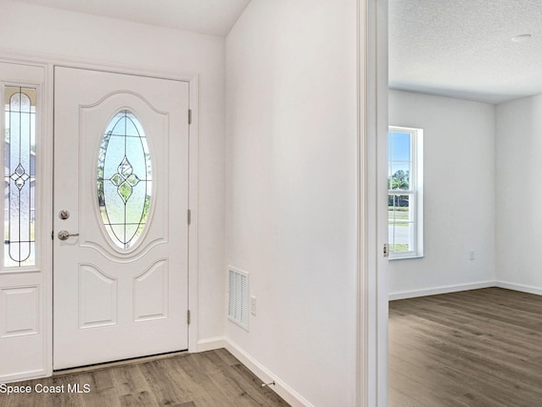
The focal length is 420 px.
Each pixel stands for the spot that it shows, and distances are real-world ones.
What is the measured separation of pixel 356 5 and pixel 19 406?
2.77m

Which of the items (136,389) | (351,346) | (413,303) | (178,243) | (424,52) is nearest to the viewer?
(351,346)

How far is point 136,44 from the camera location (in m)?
3.13

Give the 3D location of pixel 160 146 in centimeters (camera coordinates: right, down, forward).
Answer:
(-84, -44, 318)

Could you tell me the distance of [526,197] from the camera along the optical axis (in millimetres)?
5661

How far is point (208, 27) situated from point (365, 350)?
261cm

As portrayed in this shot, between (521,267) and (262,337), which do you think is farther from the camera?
(521,267)

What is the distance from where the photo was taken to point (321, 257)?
6.96 ft

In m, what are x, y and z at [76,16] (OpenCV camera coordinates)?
(-1.37, -1.32, 2.94)

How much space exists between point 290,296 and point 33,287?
1.75 metres

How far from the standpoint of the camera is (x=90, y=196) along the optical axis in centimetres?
297

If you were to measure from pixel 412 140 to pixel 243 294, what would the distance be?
3.43 m

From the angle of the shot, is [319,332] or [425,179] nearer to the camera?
[319,332]

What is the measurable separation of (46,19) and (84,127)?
2.50 ft

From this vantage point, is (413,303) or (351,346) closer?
(351,346)

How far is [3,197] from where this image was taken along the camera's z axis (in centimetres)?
274

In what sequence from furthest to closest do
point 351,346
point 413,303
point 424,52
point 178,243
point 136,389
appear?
point 413,303 → point 424,52 → point 178,243 → point 136,389 → point 351,346

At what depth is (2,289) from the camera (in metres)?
2.73

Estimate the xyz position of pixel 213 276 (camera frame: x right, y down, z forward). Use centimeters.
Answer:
(-46, 59, 336)

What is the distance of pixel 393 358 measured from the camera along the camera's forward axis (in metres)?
3.17

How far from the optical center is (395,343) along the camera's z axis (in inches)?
139

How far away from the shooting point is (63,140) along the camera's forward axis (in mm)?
2894

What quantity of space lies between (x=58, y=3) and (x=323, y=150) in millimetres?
2140
